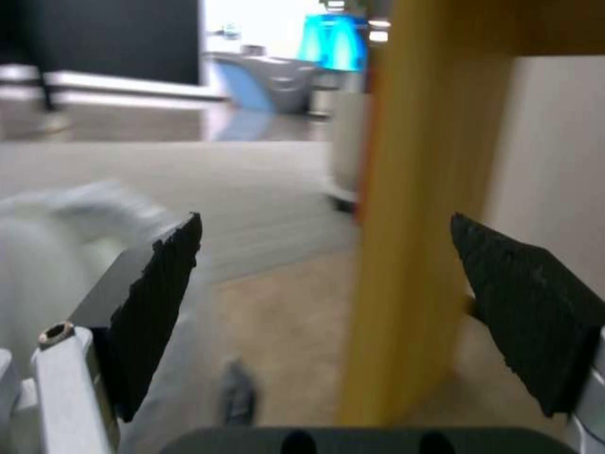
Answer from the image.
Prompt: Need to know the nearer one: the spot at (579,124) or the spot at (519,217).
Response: spot at (579,124)

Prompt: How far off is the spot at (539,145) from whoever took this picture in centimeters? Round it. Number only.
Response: 83

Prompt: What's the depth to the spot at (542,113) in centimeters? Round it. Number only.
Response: 82

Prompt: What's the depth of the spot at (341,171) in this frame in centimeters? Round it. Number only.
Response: 163

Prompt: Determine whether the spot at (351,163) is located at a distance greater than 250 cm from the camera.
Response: nope

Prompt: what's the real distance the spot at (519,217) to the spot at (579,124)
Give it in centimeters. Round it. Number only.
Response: 22

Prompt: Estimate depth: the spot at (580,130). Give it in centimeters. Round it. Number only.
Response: 76

